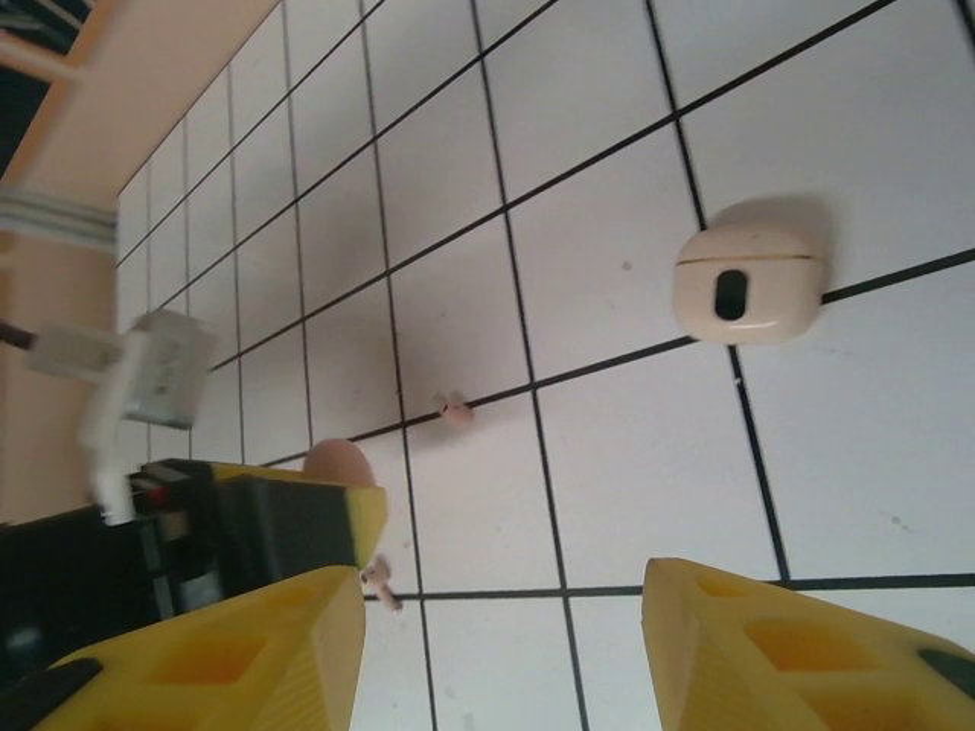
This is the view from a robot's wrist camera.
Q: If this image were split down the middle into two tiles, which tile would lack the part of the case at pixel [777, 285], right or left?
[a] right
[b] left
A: b
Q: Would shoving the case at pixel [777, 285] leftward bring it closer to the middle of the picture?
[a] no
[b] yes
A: b
